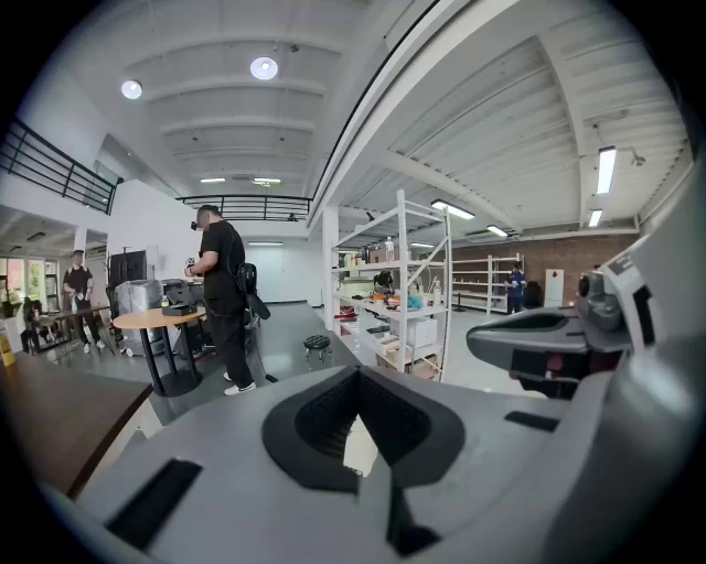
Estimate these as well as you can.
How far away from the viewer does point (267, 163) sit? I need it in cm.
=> 515 centimeters
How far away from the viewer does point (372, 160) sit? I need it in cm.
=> 158 centimeters
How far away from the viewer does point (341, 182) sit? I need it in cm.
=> 203 centimeters
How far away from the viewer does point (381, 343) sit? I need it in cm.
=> 142 centimeters
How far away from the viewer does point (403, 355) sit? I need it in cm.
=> 122 centimeters
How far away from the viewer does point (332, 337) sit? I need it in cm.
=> 261 centimeters
